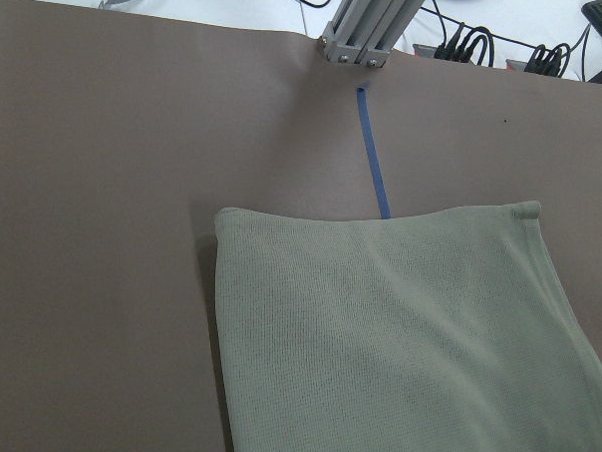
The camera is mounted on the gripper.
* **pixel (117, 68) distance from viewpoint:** 39 cm
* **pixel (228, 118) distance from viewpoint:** 41 cm
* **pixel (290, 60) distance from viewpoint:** 46 cm
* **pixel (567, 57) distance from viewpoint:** 78 cm
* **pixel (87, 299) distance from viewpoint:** 31 cm
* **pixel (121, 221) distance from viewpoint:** 34 cm
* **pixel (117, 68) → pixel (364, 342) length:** 30 cm
